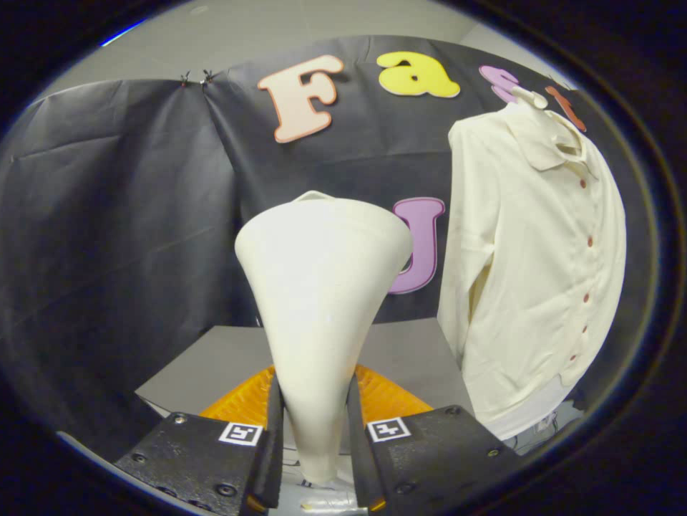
please estimate depth for the surface at <268, 133>
Use a full sentence.
In this image, the depth of the surface at <268, 133> is roughly 20.7 inches.
does the surface at <507, 307> sit closer to the lens than the surface at <246, 137> does
yes
How far does the surface at <313, 368> lie from the point of view of this shot? Use a full sentence.
From where the picture was taken, the surface at <313, 368> is about 3.9 inches away.
I'd like the distance from the camera to the surface at <237, 153>. Use a full sentence.
The distance from the camera to the surface at <237, 153> is 21.2 inches.
Measure the straight-line distance from the surface at <237, 153> to the surface at <313, 368>. Use a full sentence.
The segment joining the surface at <237, 153> and the surface at <313, 368> has a length of 25.5 inches.
When you look at this photo, can you tell me which of the two, the surface at <483, 190> or the surface at <323, 130>, is positioned farther away from the camera that took it? Use a full sentence.
Of the surface at <483, 190> and the surface at <323, 130>, the one with the larger depth is the surface at <323, 130>.
Q: distance between the surface at <268, 133> and the surface at <323, 130>? Use a full sentence.
The straight-line distance between the surface at <268, 133> and the surface at <323, 130> is 6.0 inches.
